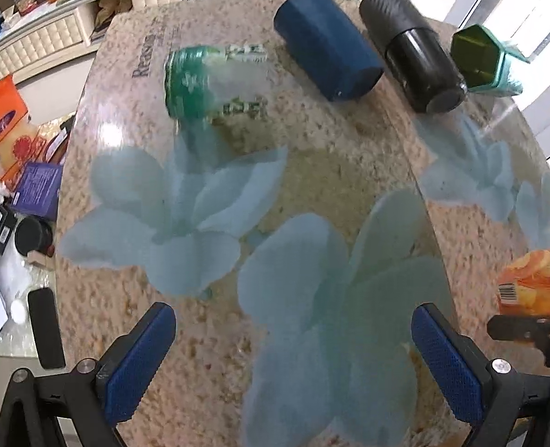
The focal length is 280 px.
sensor-to-point (161, 443) distance = 149 millimeters.
the blue cup at (327, 43) vs point (297, 357) nearer = Point (297, 357).
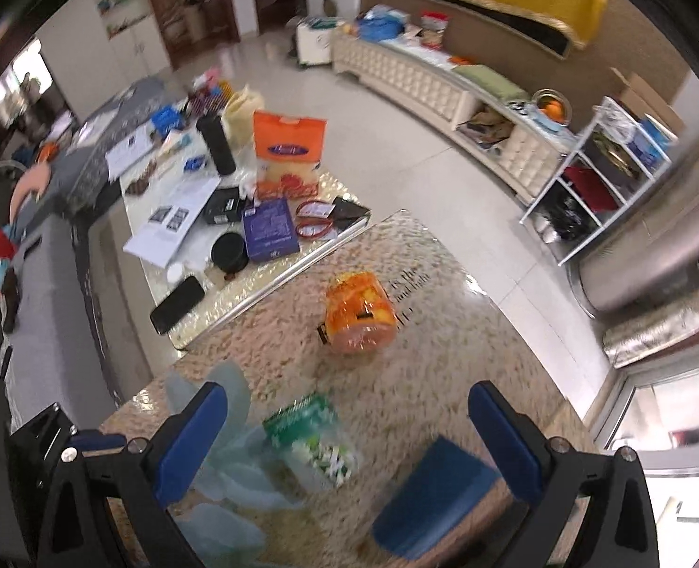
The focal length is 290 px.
sensor-to-orange cup at (358, 313) distance = 225 millimeters.
the blue cup at (433, 500) vs point (387, 385) nearer = The blue cup at (433, 500).
